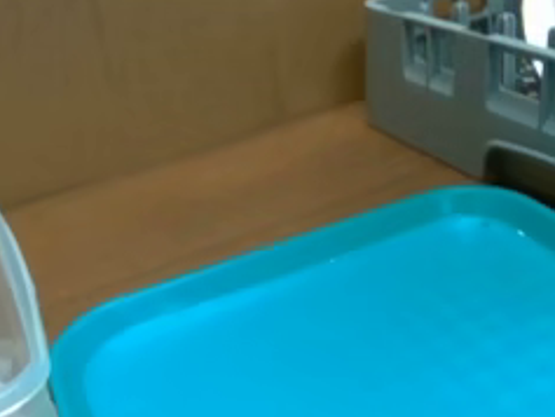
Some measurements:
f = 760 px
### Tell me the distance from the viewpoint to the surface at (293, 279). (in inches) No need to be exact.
18

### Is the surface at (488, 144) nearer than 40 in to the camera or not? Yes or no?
yes

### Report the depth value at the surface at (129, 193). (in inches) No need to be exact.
23

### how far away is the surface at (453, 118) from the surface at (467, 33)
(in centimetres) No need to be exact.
6

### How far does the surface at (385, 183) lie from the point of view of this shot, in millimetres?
553

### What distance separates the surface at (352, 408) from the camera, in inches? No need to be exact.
14

